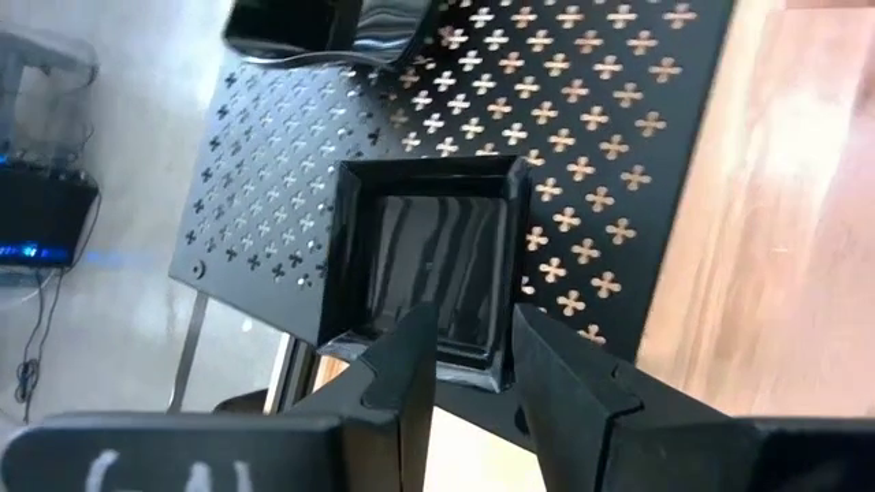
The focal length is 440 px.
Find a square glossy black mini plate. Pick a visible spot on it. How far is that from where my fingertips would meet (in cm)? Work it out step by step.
Where the fingertips would meet: pixel (481, 327), depth ~ 11.0 cm
Square glossy black mini plate: pixel (429, 212), depth ~ 14.1 cm
Forward = object depth - fingertip depth = 14.1 - 11.0 = 3.1 cm
Right of the fingertips ~ -1.3 cm
Down from the fingertips ~ -3.1 cm
Straight-line distance = sqrt(forward**2 + right**2 + down**2) = sqrt(3.1**2 + (-1.3)**2 + (-3.1)**2) = 4.6 cm
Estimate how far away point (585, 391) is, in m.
0.067
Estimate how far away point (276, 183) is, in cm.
19.5
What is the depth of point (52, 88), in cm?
230.6
